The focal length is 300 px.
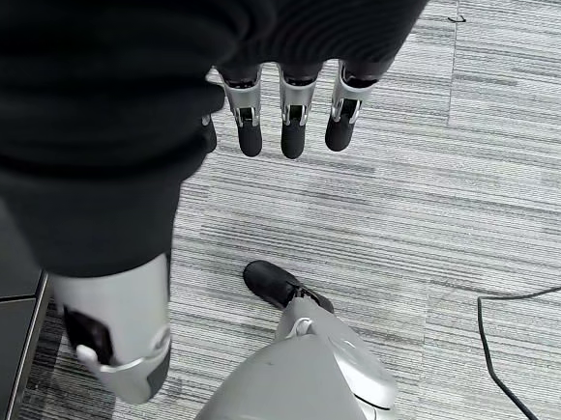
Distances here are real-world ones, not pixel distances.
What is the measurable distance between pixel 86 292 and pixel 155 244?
0.025m

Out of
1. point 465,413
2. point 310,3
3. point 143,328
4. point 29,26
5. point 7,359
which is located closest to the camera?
point 29,26

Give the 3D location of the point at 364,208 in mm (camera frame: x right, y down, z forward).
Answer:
(158, -3, 584)

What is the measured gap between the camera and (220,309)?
1.852 feet

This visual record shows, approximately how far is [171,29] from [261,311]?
548 mm

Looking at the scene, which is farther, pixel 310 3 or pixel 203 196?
pixel 203 196

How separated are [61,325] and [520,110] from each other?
966 mm

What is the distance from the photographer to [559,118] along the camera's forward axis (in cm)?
59.9

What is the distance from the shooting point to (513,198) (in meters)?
0.573

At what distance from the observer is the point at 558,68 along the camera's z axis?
2.028 feet

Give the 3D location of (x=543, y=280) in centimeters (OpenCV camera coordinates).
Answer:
(46.0, 12.4, 54.2)

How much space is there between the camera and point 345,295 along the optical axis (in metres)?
0.553

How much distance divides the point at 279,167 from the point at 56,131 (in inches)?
21.90

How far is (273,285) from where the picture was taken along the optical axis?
20.61 inches

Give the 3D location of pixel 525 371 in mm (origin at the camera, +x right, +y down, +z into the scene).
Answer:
(416, 275, 515)

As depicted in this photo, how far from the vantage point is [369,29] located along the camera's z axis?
8.1cm

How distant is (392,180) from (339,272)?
0.670 feet

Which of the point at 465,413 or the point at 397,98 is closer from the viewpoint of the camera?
the point at 465,413

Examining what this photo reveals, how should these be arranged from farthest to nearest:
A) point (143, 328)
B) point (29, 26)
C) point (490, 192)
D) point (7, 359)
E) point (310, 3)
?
1. point (490, 192)
2. point (7, 359)
3. point (143, 328)
4. point (310, 3)
5. point (29, 26)

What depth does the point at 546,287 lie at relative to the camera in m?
0.540

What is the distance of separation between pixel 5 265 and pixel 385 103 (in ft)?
2.107

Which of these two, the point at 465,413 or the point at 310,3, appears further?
the point at 465,413

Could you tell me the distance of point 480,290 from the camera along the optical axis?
0.544 meters
